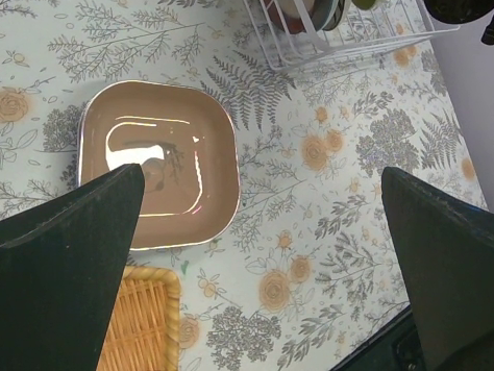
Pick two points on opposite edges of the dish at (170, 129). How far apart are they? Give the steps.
Real span ≈ 14.5 cm
Opposite edges: (158, 84), (158, 247)
Apparent span = 247 − 84 = 163 px
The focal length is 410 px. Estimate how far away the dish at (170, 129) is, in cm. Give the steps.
Depth = focal length × real span ÷ apparent span = 410 × 14.5 ÷ 163 = 36.5 cm
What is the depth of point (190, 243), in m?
0.36
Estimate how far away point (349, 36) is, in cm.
61.9
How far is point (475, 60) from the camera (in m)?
0.74
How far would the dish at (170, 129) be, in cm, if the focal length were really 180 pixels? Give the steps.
Depth = focal length × real span ÷ apparent span = 180 × 14.5 ÷ 163 = 16.0 cm
